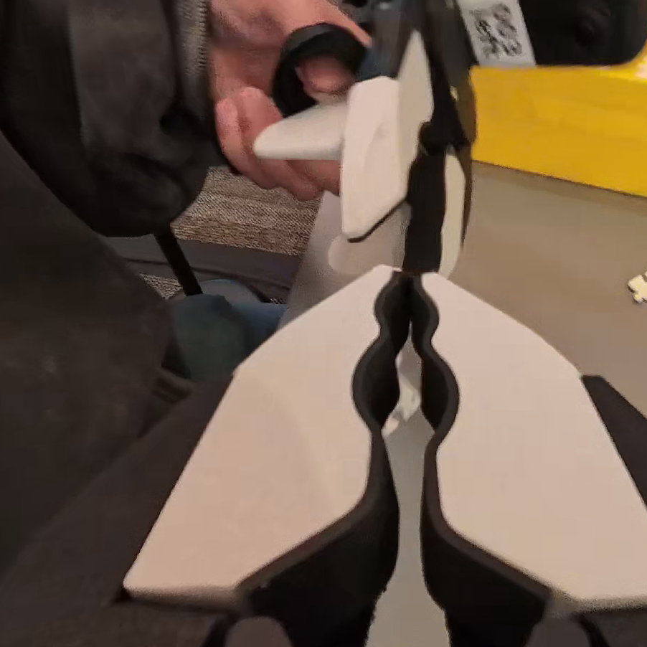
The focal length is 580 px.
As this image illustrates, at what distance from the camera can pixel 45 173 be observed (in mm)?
353

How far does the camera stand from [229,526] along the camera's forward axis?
73mm

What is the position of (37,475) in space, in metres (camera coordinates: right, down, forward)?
(-0.123, 0.068, 0.282)

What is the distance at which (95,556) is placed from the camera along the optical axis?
0.07 metres

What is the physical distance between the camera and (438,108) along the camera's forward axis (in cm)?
24.8

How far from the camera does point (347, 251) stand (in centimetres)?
26.6

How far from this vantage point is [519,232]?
40.0cm

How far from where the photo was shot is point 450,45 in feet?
0.81

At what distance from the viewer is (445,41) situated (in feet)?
0.77

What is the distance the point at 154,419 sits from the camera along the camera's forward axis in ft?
1.23

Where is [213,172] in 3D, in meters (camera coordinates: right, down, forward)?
(-0.242, -0.358, 1.429)

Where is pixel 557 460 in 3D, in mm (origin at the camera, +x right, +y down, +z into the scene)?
(33, 19, 75)
